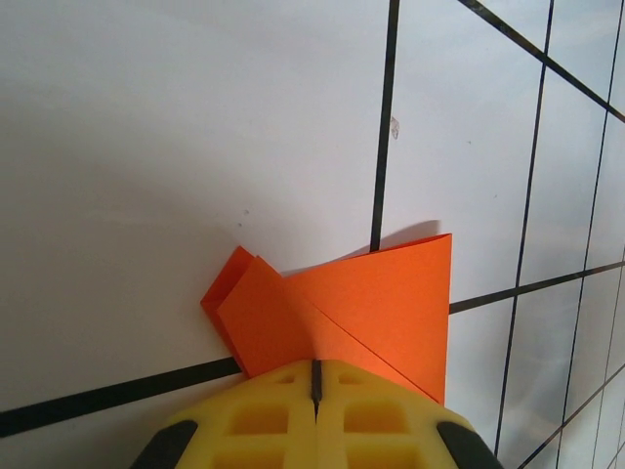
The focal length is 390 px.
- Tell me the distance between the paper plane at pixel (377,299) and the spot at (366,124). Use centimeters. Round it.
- Approximately 5cm.
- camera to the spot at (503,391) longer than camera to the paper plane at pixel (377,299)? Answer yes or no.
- yes
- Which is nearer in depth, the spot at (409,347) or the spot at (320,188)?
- I'd say the spot at (320,188).
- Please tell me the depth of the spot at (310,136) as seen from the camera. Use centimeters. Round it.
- 9cm or so.
